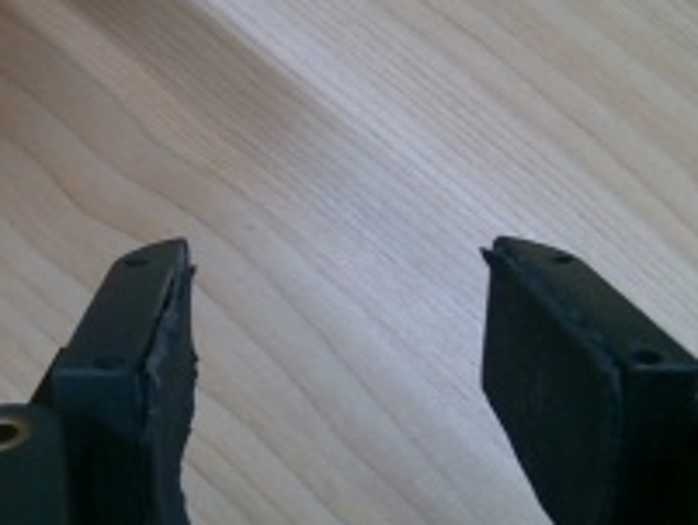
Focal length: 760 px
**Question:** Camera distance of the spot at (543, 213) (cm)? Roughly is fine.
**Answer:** 21 cm

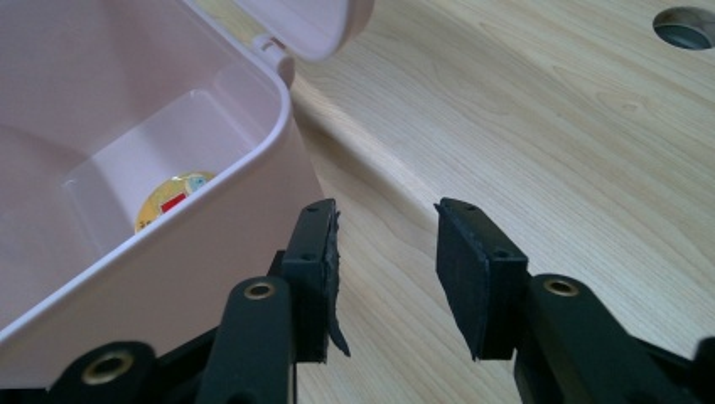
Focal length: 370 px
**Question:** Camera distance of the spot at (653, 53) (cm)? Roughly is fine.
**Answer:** 28 cm

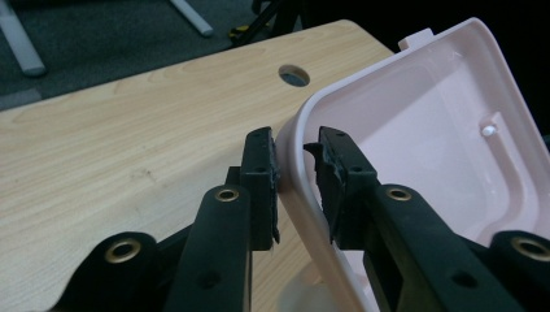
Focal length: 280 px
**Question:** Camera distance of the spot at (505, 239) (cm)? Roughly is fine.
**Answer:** 6 cm

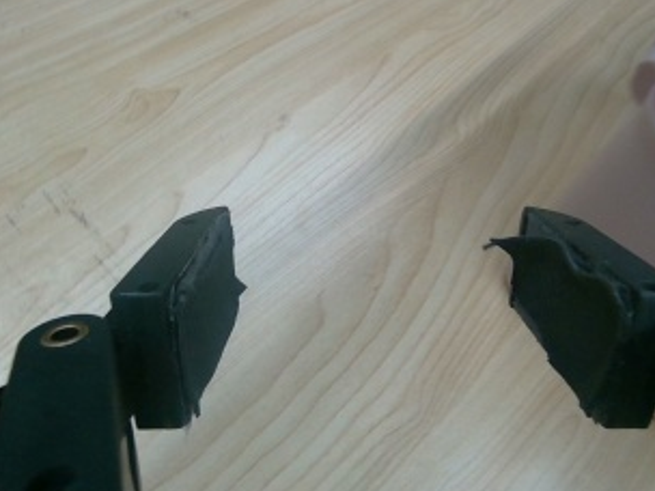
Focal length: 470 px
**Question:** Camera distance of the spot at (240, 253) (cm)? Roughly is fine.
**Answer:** 25 cm

